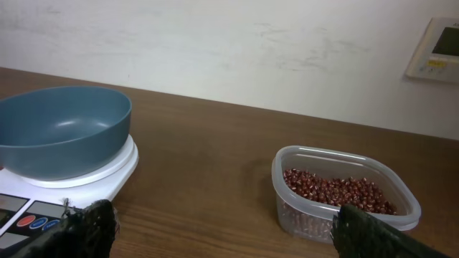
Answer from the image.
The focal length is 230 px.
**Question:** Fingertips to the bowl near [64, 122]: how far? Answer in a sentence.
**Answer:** The bowl near [64, 122] lies roughly 36.6cm from the fingertips.

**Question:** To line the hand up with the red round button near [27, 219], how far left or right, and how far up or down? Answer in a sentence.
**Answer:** The planar move that aligns the end effector with the red round button near [27, 219] is 21.5cm to the left and 12.1cm down.

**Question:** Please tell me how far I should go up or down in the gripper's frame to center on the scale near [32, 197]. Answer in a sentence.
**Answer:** The TCP, moving up or down in gripper coordinates to center on the scale near [32, 197], needs to go 11.4cm down.

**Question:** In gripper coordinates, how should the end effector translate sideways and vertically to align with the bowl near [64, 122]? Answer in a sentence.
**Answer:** In the gripper's frame, pointing the fingers straight at the bowl near [64, 122] calls for a shift of 25.4cm to the left and 6.9cm down.

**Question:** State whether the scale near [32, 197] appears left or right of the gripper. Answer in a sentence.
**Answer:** For alignment with the scale near [32, 197], the direction of travel is left.

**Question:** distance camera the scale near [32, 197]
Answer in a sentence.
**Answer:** The estimated depth of the scale near [32, 197] from the camera is 26.9cm.

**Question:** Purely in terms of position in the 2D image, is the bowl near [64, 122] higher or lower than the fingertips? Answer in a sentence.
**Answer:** The bowl near [64, 122] is higher in the 2D image.

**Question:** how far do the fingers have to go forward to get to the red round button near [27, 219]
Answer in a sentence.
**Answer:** The approach depth from the fingertips to the red round button near [27, 219] is about 11.1cm.

